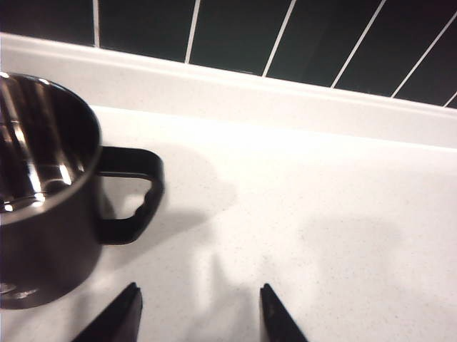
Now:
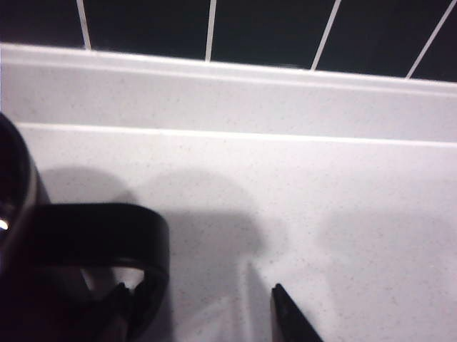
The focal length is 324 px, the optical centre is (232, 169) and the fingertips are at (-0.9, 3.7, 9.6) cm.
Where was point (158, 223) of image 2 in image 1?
[158, 162]
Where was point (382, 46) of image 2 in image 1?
[313, 64]
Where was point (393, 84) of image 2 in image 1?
[321, 92]
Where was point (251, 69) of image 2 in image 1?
[218, 72]
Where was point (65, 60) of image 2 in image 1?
[80, 55]
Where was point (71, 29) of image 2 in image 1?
[86, 32]
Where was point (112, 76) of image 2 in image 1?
[114, 70]
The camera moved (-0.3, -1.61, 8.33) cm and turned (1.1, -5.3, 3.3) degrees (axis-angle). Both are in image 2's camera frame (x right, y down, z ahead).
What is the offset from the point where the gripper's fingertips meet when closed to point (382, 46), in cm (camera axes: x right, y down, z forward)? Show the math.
In image 1: (313, 64)
Lens distortion: small
Without the rotation = (313, 64) rotated by (-1.1, 5.3, -3.3) degrees = (339, 63)
Parallax in x = 339 - 382 = -43 px
Pixels from centre = 339 - 232 = 107 px
Depth = (focal length × move right - pixels from centre × move ahead) / parallax = (324 × (-0.3) - 107 × 8.33) / (-43) = (-97.2 - 891.31) / (-43) = -988.51 / (-43) = 23.0 cm
Right of the camera = (x - centre x) × depth / focal length = (382 - 232) × 23.0 / 324 = 10.6 cm
Down from the camera = (y - centre y) × depth / focal length = (46 - 169) × 23.0 / 324 = -8.7 cm
Offset = (right, down, depth) - fingertips = (10.6, -8.7, 23.0) - (-0.9, 3.7, 9.6) = (11.5, -12.4, 13.4) cm
Would closing now pinch that exact spot? no
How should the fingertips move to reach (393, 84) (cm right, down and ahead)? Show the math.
In image 1: (321, 92)
Lens distortion: small
Without the rotation = (321, 92) rotated by (-1.1, 5.3, -3.3) degrees = (349, 90)
Parallax in x = 349 - 393 = -44 px
Pixels from centre = 349 - 232 = 117 px
Depth = (focal length × move right - pixels from centre × move ahead) / parallax = (324 × (-0.3) - 117 × 8.33) / (-44) = (-97.2 - 974.61) / (-44) = -1071.81 / (-44) = 24.4 cm
Right of the camera = (x - centre x) × depth / focal length = (393 - 232) × 24.4 / 324 = 12.1 cm
Down from the camera = (y - centre y) × depth / focal length = (84 - 169) × 24.4 / 324 = -6.4 cm
Offset = (right, down, depth) - fingertips = (12.1, -6.4, 24.4) - (-0.9, 3.7, 9.6) = (13.0, -10.1, 14.8) cm
Would closing now pinch that exact spot? no
